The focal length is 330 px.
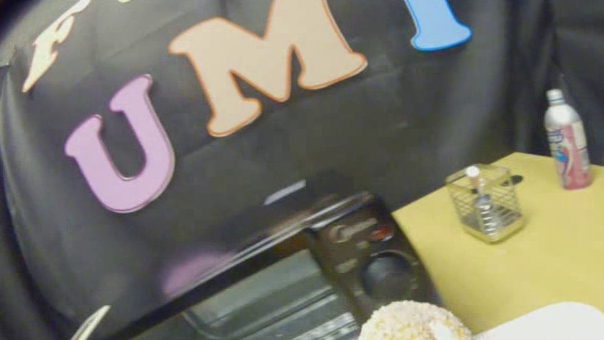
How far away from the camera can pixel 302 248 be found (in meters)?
0.20

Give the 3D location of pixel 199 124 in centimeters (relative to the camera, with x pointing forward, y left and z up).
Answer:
(69.0, 22.9, 12.1)

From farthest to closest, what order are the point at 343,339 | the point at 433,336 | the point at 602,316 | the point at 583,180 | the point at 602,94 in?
the point at 602,94 > the point at 583,180 > the point at 343,339 > the point at 602,316 > the point at 433,336

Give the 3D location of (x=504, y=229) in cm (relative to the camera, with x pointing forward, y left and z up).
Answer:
(38.3, -27.7, -8.7)

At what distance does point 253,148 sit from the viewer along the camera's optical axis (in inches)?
27.44

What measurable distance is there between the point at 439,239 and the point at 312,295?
239 millimetres

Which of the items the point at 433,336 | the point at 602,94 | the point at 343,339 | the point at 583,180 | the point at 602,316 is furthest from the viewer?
the point at 602,94

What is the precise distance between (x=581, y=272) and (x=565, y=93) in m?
0.80

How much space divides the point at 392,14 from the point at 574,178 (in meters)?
0.57

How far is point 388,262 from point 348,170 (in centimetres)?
52.1

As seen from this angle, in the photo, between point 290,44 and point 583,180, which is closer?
point 583,180

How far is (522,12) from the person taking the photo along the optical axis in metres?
0.69

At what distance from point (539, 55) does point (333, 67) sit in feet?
1.93

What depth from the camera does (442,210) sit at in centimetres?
59.8

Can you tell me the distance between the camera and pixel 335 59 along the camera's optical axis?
686 millimetres

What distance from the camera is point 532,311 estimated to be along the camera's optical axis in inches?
9.08

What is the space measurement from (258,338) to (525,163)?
0.72 meters

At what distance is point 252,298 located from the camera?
16.58 inches

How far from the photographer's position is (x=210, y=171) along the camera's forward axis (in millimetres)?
699

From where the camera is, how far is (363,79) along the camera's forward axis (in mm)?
694

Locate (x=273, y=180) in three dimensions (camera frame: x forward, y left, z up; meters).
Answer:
(0.704, 0.061, -0.023)

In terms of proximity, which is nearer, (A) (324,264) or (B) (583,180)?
(A) (324,264)

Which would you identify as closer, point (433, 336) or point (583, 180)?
point (433, 336)
